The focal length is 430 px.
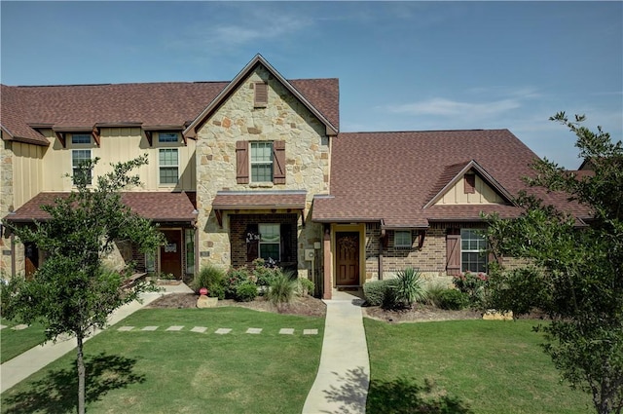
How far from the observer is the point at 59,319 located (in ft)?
24.6

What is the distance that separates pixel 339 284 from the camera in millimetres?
19016

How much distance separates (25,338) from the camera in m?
12.8

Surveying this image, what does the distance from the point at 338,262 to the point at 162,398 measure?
11.2 metres

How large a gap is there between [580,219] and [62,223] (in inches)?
666

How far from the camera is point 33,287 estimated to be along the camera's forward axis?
23.2 ft

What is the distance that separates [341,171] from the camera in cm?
2003

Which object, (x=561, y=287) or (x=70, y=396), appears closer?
(x=561, y=287)

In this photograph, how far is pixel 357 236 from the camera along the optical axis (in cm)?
1905

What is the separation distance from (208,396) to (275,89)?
12638 millimetres

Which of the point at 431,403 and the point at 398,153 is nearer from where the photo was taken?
the point at 431,403

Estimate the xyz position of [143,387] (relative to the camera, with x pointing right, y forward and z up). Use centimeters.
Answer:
(-369, 939, -396)

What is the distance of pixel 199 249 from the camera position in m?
18.4

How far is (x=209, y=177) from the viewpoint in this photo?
59.8ft

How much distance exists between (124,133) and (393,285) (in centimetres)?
1408

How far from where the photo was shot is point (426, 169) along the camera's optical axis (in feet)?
66.3

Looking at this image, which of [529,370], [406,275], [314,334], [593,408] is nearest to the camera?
[593,408]

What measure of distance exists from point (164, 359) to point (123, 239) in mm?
4075

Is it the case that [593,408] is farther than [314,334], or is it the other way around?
[314,334]

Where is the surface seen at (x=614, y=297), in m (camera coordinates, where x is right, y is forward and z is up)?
(3.48, 4.91, -1.04)

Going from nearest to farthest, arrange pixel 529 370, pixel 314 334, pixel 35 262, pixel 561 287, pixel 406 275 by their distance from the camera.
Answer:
pixel 561 287, pixel 529 370, pixel 314 334, pixel 406 275, pixel 35 262

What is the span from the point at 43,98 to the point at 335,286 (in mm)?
17588

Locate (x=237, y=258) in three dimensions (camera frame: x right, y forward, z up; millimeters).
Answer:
(-3305, 18969, -2290)
